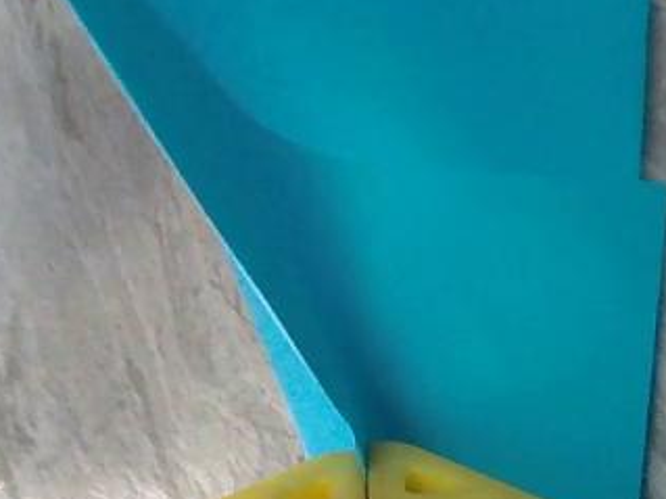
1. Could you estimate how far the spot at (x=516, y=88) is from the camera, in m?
The camera is 0.104 metres from the spot at (x=516, y=88).
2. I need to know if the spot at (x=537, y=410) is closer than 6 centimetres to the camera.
no
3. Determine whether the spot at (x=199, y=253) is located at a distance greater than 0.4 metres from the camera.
no
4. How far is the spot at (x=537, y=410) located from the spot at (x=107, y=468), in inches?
The distance is about 4.9 inches.
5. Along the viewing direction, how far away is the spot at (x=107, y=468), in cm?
Looks like 19.7 centimetres.
